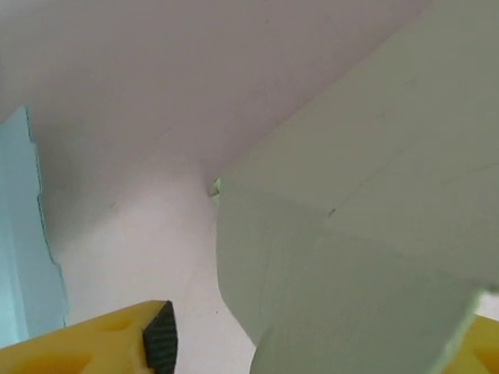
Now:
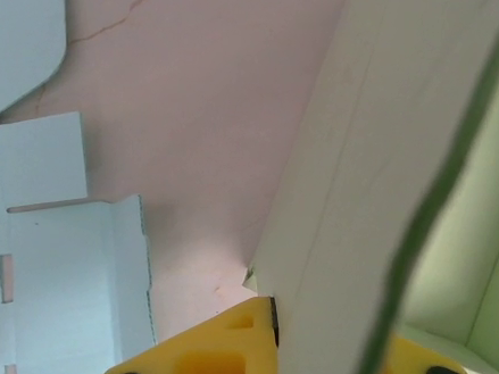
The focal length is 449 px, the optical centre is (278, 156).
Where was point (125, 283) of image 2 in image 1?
[16, 202]
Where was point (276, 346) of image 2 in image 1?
on the gripper
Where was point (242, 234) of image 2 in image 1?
[134, 152]
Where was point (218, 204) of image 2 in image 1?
[110, 124]
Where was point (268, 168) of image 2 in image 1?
[158, 90]
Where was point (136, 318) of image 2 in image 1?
[29, 235]
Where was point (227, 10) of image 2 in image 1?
out of view
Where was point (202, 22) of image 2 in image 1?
out of view
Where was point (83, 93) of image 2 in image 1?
out of view
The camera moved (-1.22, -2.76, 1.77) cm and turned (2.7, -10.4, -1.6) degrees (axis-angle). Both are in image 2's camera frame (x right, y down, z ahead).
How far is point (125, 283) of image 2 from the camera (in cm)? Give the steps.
Same point in image 1: (16, 202)
Lens distortion: small
Corrected for the turn = (16, 202) rotated by (-2.7, 10.4, 1.6) degrees = (113, 213)
Disparity in y = 213 - 283 = -70 px
Pixels from centre = 213 - 156 = 57 px
Depth = (focal length * move down - pixels from centre * move ahead) / disparity = (449 * (-2.76) - 57 * 1.77) / (-70) = (-1239.24 - 100.89) / (-70) = -1340.13 / (-70) = 19.1 cm
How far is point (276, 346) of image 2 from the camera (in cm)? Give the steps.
Same point in image 1: it moves with the camera, so can't triangulate
Depth by eye ~ 7.1 cm
